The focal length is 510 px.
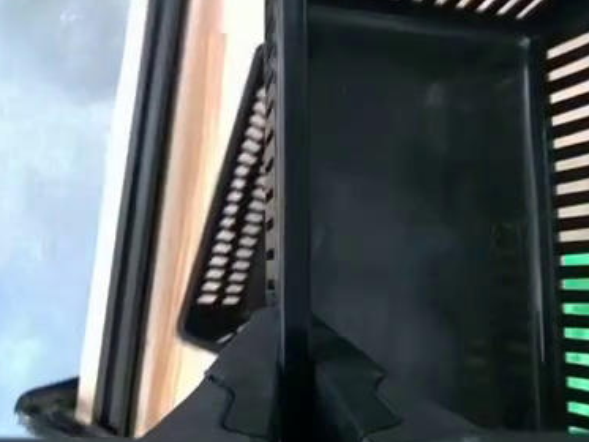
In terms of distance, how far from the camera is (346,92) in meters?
0.206

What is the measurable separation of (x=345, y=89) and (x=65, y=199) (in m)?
1.392

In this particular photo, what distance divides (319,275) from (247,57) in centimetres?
18.6

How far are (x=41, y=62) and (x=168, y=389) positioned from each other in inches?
59.70

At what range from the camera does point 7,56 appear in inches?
61.52

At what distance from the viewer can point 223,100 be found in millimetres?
324

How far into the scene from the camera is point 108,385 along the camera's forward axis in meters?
0.303

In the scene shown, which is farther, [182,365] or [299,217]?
[182,365]

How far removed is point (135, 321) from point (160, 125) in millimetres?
124

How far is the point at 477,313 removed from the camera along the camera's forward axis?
20.8cm

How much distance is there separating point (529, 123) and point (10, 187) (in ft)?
5.208

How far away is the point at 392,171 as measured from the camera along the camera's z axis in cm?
20.6

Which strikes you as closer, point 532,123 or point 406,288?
point 406,288

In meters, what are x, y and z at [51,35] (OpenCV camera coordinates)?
(-0.749, -0.572, 1.522)

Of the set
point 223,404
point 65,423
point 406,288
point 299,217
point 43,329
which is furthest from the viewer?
point 43,329

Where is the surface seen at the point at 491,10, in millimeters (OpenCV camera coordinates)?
(80, -87, 224)

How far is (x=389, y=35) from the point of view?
0.712 feet

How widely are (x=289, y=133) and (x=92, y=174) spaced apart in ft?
4.696

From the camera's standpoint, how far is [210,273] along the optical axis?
0.961ft

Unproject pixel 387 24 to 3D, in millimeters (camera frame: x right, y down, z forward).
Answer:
(37, -80, 218)

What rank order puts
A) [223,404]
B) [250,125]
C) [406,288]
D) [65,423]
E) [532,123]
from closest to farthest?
[223,404]
[406,288]
[532,123]
[250,125]
[65,423]

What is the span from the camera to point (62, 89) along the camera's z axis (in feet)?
4.857
